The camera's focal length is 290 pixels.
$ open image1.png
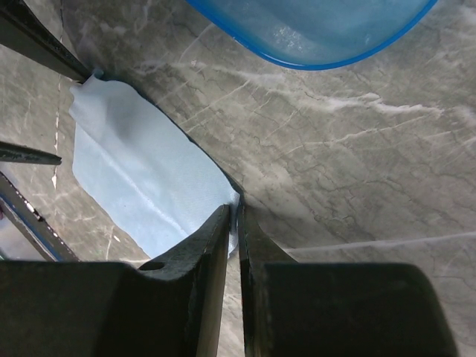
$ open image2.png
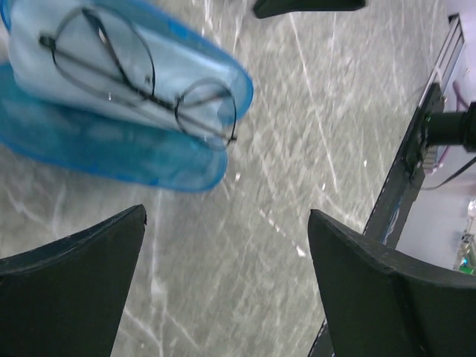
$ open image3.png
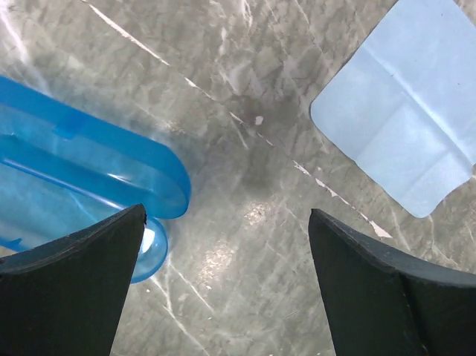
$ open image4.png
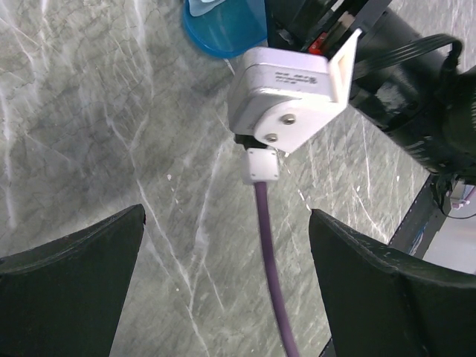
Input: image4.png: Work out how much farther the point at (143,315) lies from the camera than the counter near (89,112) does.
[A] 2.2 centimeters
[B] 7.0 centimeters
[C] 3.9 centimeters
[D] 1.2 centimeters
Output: C
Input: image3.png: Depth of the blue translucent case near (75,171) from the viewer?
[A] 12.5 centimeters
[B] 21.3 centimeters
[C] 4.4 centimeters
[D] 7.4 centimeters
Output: B
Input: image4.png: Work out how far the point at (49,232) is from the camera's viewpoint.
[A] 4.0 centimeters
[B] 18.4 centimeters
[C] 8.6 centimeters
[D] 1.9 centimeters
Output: B
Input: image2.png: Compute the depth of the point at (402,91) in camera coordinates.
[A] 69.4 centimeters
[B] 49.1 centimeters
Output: B
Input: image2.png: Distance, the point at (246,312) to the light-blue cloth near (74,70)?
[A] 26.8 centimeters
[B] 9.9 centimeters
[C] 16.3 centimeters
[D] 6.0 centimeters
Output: A
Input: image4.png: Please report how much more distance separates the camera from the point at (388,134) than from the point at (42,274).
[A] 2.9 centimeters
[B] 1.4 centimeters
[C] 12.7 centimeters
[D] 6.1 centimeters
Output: C
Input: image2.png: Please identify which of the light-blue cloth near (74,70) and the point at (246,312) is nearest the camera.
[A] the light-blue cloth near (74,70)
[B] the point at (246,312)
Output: A
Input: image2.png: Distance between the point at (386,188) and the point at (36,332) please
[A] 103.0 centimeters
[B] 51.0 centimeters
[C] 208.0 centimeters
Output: B
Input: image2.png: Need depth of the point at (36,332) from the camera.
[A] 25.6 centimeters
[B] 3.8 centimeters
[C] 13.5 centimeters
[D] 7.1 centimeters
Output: D
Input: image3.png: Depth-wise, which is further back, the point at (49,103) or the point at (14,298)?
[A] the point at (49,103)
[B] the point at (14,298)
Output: A
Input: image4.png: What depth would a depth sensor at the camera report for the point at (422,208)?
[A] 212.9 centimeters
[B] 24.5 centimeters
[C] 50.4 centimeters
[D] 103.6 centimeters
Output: C
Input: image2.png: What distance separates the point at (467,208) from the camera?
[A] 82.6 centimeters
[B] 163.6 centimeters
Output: A
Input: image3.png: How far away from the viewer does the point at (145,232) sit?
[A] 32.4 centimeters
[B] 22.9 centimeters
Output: B
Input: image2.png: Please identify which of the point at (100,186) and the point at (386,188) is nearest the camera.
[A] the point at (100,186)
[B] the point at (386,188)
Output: A
